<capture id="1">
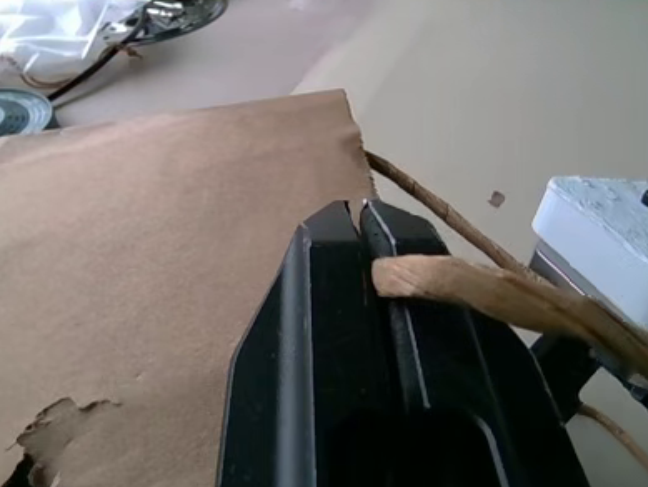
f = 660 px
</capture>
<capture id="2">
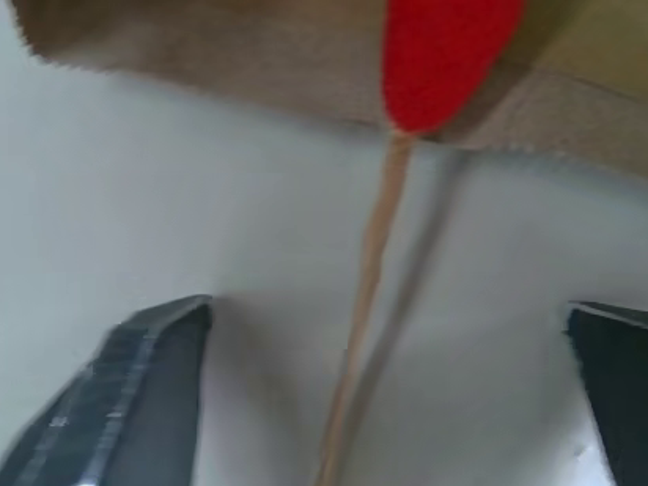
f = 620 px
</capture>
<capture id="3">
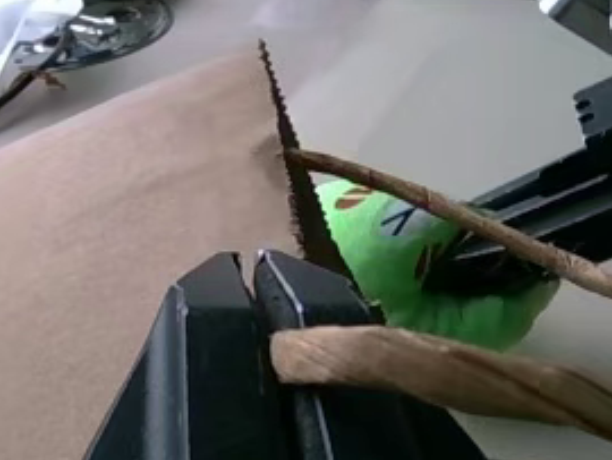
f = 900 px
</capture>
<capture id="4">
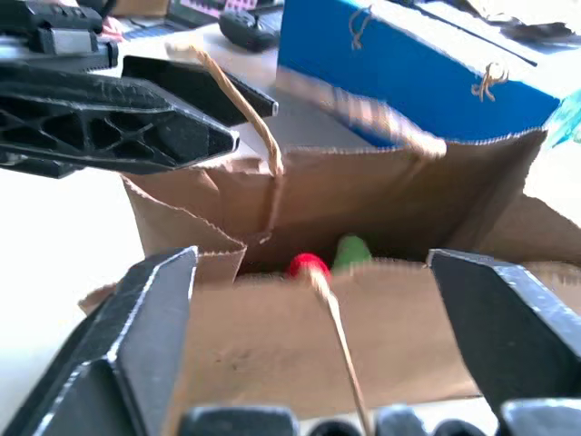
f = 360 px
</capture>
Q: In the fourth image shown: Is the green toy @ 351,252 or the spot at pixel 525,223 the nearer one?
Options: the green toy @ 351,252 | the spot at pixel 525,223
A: the spot at pixel 525,223
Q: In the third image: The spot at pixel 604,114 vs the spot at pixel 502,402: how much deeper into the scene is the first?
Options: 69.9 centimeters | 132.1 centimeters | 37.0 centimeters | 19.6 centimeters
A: 19.6 centimeters
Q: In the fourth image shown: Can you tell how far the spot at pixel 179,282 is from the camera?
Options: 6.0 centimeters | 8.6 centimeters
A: 8.6 centimeters
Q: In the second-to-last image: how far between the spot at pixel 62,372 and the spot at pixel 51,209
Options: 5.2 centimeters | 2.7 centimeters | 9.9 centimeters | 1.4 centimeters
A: 5.2 centimeters
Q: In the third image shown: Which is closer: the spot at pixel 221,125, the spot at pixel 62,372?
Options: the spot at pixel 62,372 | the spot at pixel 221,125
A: the spot at pixel 62,372
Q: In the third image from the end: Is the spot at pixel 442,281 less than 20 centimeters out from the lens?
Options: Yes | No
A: Yes
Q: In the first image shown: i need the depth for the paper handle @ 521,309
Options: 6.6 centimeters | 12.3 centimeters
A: 6.6 centimeters
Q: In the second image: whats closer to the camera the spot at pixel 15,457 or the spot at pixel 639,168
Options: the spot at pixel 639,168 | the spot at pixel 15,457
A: the spot at pixel 15,457
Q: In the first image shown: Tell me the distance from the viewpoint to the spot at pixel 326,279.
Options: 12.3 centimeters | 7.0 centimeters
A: 7.0 centimeters
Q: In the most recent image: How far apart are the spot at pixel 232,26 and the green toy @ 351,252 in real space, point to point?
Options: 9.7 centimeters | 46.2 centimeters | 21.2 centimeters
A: 46.2 centimeters
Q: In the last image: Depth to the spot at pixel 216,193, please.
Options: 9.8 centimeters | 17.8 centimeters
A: 17.8 centimeters
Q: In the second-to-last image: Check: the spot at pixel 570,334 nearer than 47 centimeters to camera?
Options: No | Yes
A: Yes
